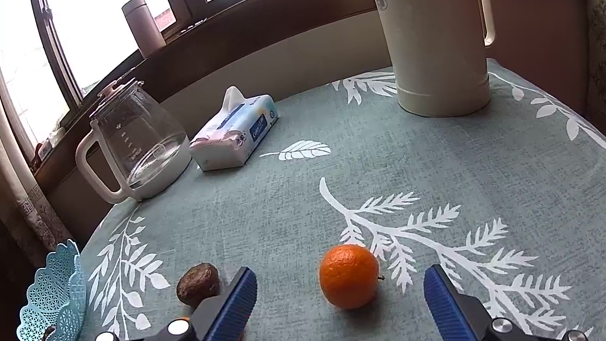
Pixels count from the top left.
Tell me how far into the scene the tissue pack at [225, 142] sits, measured from the camera. No need to be exact.
0.34 m
Tell me how far into the scene the round orange at [349, 268] sits, measured from the camera. No need to be exact.
0.15 m
How much jaw opening does the round orange at [349, 268] require? No need to be exact.
0.03 m
